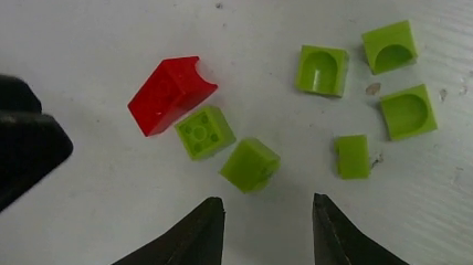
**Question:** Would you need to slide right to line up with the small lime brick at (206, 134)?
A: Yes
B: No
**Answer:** B

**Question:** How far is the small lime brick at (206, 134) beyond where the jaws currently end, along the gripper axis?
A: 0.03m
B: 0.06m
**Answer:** A

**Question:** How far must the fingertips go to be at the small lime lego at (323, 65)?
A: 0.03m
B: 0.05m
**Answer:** B

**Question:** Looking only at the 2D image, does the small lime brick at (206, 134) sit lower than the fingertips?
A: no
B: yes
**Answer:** A

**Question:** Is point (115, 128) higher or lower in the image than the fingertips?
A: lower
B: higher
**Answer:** B

